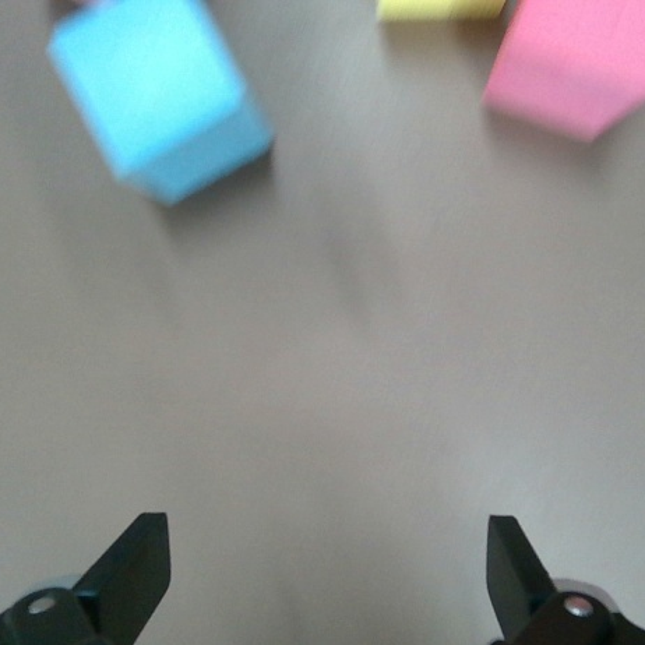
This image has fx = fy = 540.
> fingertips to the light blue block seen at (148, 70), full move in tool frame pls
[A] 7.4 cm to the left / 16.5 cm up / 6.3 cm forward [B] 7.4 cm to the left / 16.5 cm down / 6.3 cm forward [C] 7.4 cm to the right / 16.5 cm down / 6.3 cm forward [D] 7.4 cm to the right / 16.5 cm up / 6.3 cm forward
[A]
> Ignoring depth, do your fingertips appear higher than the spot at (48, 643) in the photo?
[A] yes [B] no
[A]
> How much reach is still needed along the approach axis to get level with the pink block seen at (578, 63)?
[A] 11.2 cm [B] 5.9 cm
[B]
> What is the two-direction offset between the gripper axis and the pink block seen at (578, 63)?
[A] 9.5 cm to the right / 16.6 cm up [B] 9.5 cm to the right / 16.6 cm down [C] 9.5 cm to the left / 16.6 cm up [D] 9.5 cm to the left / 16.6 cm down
[A]
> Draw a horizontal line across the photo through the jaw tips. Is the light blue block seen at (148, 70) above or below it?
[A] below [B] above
[B]
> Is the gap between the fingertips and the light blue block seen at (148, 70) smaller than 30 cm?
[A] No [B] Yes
[B]
